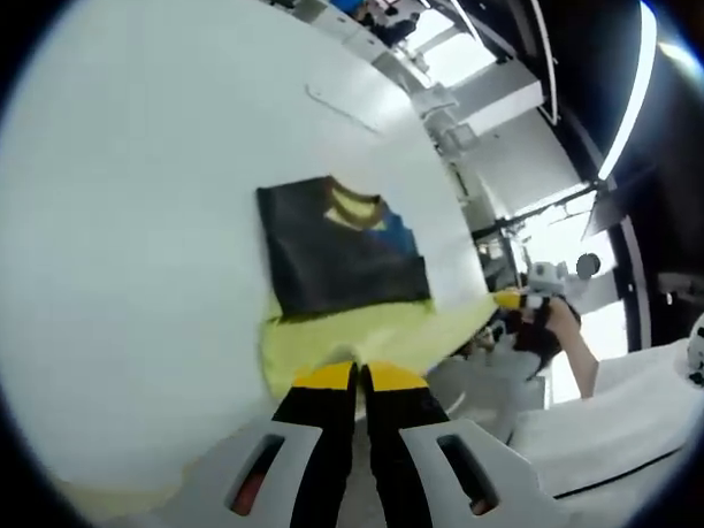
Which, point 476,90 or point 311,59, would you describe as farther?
point 476,90

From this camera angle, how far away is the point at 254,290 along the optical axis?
231 mm

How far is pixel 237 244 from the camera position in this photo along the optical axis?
0.231 metres

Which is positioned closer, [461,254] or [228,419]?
[228,419]

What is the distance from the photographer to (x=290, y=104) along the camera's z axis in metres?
0.362

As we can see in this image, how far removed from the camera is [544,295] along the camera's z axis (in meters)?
0.366

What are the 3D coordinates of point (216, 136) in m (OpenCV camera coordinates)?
(-0.170, -0.158, 0.241)

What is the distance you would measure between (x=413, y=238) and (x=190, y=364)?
43.9cm

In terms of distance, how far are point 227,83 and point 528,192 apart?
5129 millimetres

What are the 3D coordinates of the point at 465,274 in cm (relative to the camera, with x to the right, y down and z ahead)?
(34.8, 3.3, 69.6)

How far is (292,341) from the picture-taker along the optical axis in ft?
0.787

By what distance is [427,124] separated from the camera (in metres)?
3.059

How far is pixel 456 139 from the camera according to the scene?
3.167 metres

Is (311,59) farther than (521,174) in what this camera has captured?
No

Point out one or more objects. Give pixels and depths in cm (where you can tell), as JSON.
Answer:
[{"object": "yellow template sheet", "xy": [359, 341], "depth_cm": 30.3}, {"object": "white table", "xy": [129, 243]}, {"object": "folded dark garment", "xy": [342, 260], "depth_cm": 32.2}]

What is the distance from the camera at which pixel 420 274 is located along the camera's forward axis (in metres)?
0.446

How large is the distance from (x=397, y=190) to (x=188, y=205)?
1.444 feet

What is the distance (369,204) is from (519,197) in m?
4.880
